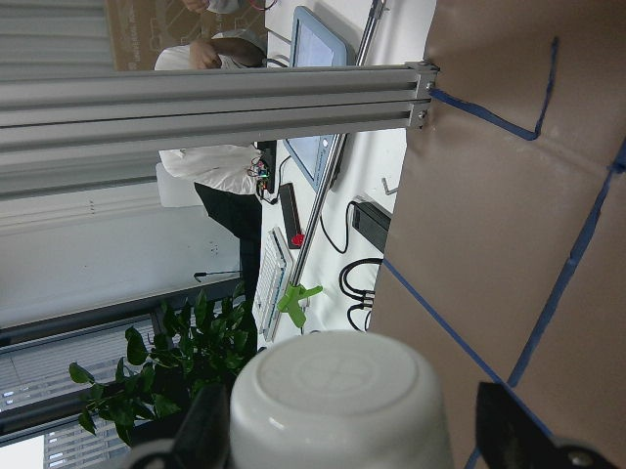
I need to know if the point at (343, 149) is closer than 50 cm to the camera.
no
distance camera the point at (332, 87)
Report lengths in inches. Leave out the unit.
17.1
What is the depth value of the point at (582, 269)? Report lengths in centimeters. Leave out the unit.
37.2
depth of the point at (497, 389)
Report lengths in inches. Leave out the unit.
5.5
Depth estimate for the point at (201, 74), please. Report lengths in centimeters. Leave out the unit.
37.9
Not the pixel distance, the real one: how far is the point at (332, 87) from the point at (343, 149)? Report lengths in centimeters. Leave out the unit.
40.0
